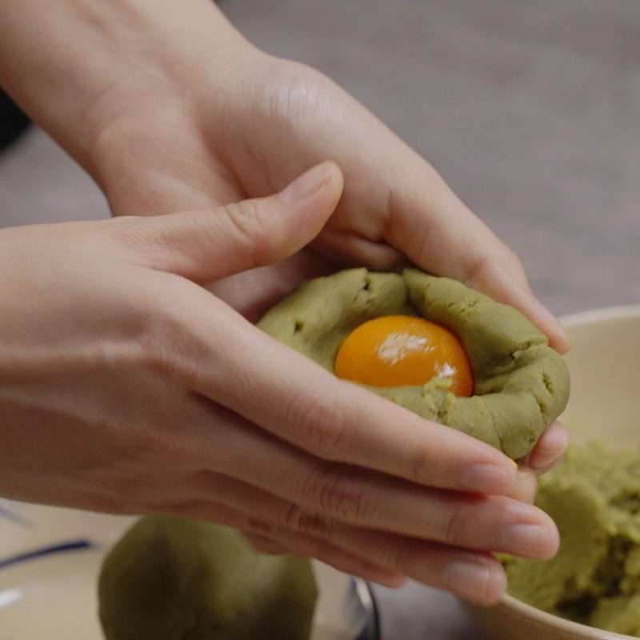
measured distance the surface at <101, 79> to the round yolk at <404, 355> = 5.8 in
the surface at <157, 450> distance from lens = 11.4 in
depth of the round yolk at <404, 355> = 12.0 in
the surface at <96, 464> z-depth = 11.9 in
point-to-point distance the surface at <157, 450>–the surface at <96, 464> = 0.9 in
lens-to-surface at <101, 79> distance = 15.3 in
